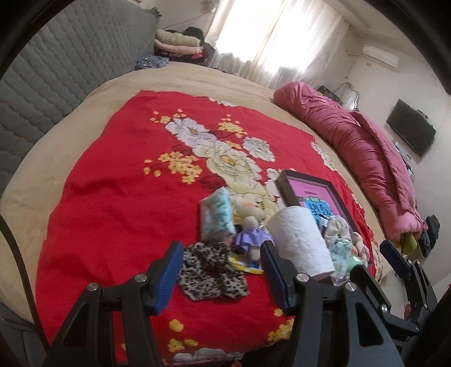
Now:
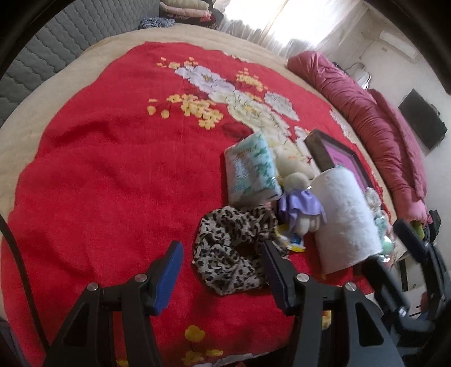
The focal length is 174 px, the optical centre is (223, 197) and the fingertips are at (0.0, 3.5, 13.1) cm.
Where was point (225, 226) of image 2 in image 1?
[197, 255]
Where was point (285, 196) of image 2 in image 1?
[240, 234]
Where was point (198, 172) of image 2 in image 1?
[180, 218]
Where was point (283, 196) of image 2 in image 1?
[239, 233]
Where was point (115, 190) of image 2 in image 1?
[124, 231]
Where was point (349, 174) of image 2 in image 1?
[302, 210]
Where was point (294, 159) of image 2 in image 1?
[249, 206]
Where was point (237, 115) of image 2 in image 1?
[214, 167]
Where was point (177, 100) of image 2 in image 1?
[166, 159]
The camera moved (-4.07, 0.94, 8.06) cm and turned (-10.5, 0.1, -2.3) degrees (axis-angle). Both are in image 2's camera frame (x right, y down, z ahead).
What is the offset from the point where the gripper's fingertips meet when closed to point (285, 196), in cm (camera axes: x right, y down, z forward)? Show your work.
In image 1: (240, 234)
Lens distortion: small
Corrected for the turn = (240, 234) rotated by (10.5, -0.1, 2.3) degrees = (238, 202)
Parallax in x = 238 - 285 = -47 px
Pixels from centre = 238 - 223 = 15 px
Depth = (focal length * move right - pixels from centre * move ahead) / parallax = (174 * (-4.07) - 15 * 8.06) / (-47) = (-708.18 - 120.9) / (-47) = -829.08 / (-47) = 17.6 cm
Right of the camera: about 6.6 cm
Down from the camera: about 0.0 cm
From the fingertips = (right, down, depth) - fingertips = (6.6, 0.0, 17.6) - (0.0, 3.5, 13.1) = (6.6, -3.5, 4.5) cm
Between the fingers? no
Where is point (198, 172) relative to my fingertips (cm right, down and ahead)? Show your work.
In image 1: (180, 218)
Lens distortion: too large to triangulate
Estimated depth: about 18.6 cm
Right of the camera = (x - centre x) * depth / focal length = (198 - 223) * 18.6 / 174 = -2.7 cm
Down from the camera = (y - centre y) * depth / focal length = (172 - 197) * 18.6 / 174 = -2.7 cm
From the fingertips = (right, down, depth) - fingertips = (-2.7, -2.7, 18.6) - (0.0, 3.5, 13.1) = (-2.7, -6.2, 5.5) cm
Between the fingers? no
